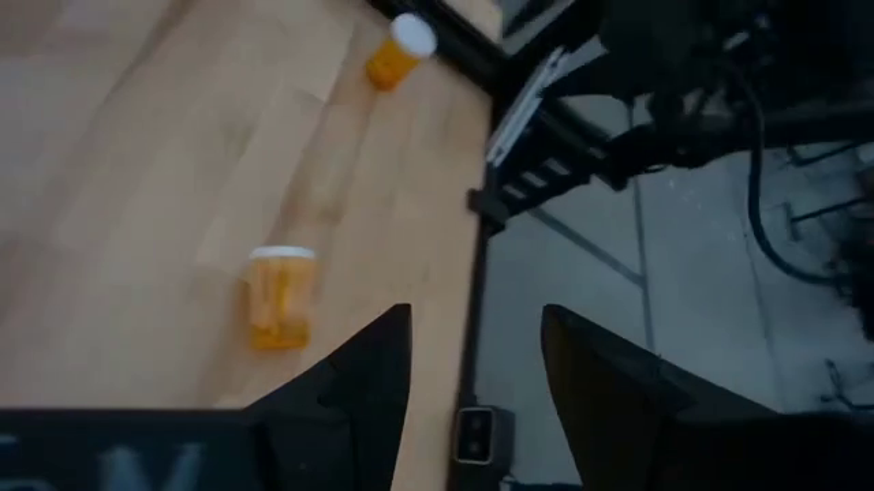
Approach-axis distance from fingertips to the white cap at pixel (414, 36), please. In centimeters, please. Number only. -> 37.9
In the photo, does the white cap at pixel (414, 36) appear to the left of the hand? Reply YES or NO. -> YES
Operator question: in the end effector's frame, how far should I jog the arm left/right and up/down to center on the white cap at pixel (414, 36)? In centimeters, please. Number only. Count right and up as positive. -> -3.7, 10.5
